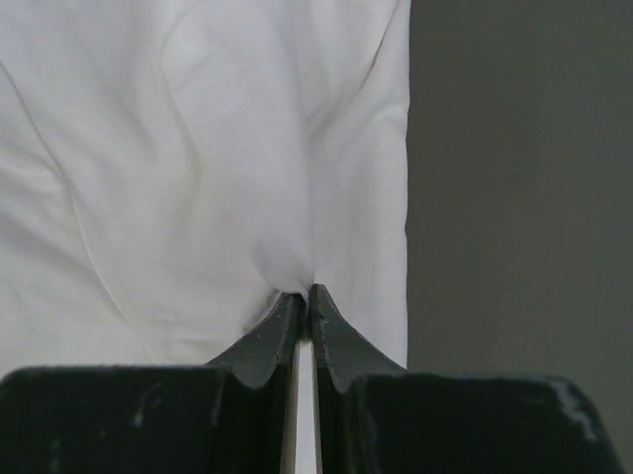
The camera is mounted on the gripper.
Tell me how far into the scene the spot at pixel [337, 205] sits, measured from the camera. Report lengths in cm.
about 17.7 cm
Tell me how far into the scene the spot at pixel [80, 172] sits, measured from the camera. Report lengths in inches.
about 6.2 in
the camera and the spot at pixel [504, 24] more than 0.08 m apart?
yes
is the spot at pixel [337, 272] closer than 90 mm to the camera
no
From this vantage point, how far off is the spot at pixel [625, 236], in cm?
about 21.9 cm
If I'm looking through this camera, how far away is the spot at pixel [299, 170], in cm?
about 16.0 cm
